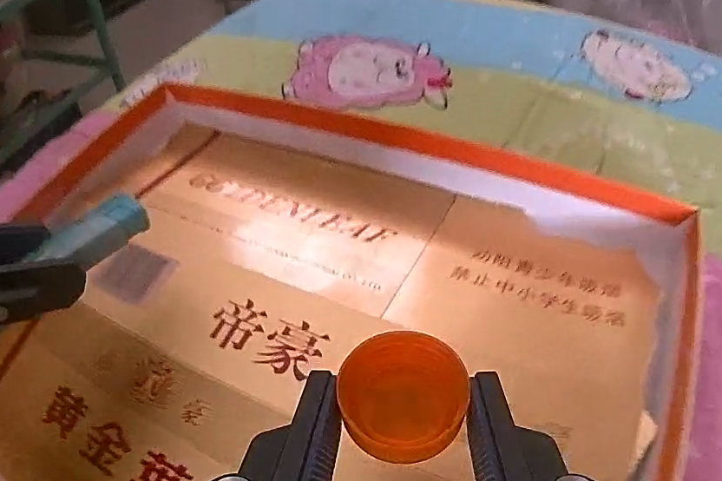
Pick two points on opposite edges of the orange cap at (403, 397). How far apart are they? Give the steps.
Physical size ≈ 3.1 cm
Opposite edges: (403, 330), (403, 465)
Size in pixels = 465 - 330 = 135 px
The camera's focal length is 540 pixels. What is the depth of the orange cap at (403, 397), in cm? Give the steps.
Distance = focal length * physical size / size in pixels = 540 * 3.1 / 135 = 12.4 cm
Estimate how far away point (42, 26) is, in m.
2.019
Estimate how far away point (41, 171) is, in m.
0.286
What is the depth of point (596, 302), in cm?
20.8
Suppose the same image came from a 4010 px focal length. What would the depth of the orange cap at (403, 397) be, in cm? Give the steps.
Distance = focal length * physical size / size in pixels = 4010 * 3.1 / 135 = 92.1 cm
